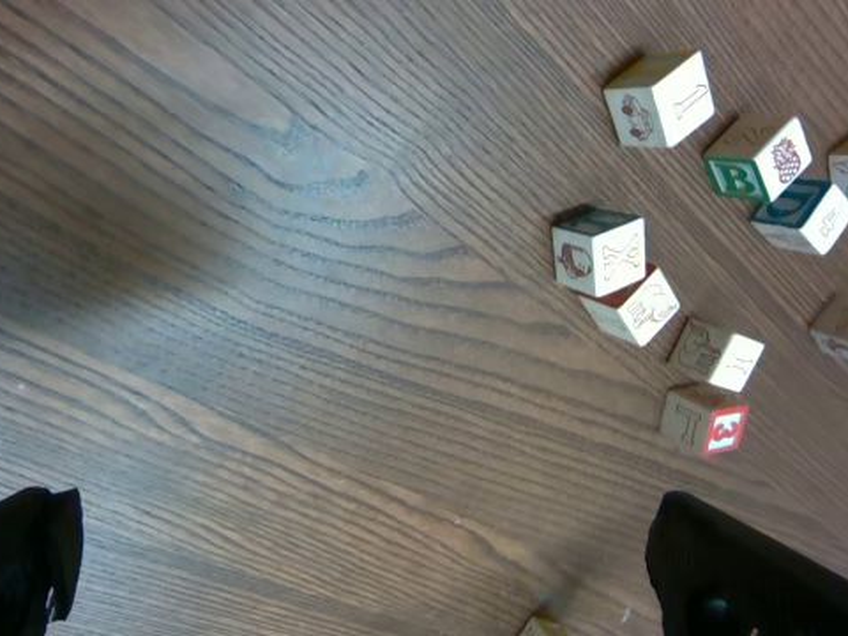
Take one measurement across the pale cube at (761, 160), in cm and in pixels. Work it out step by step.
Physical size ≈ 4.0 cm
Opposite edges: (730, 127), (786, 186)
Apparent size = sqrt((786 - 730)^2 + (186 - 127)^2) = 81 px
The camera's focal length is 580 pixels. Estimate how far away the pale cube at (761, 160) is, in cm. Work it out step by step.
Depth = focal length * physical size / apparent size = 580 * 4.0 / 81 = 28.6 cm
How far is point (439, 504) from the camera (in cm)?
31.3
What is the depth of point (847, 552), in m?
0.504
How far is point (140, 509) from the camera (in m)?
0.253
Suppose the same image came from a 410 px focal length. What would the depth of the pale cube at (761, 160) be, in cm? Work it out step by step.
Depth = focal length * physical size / apparent size = 410 * 4.0 / 81 = 20.2 cm
